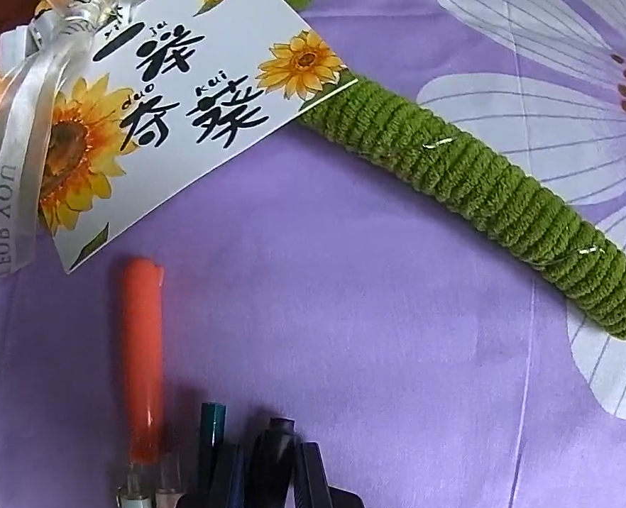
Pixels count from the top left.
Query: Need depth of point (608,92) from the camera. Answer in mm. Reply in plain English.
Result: Point (608,92) sits 140 mm from the camera.
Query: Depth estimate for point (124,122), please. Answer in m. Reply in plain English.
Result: Along the camera's viewing axis, point (124,122) is 0.132 m out.
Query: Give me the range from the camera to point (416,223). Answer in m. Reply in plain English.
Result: Point (416,223) has a depth from the camera of 0.135 m.
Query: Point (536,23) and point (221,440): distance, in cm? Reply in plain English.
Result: The direct distance between point (536,23) and point (221,440) works out to 20.7 cm.
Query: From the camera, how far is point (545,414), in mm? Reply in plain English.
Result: The distance from the camera to point (545,414) is 111 mm.
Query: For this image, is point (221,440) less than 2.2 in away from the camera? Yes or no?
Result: no
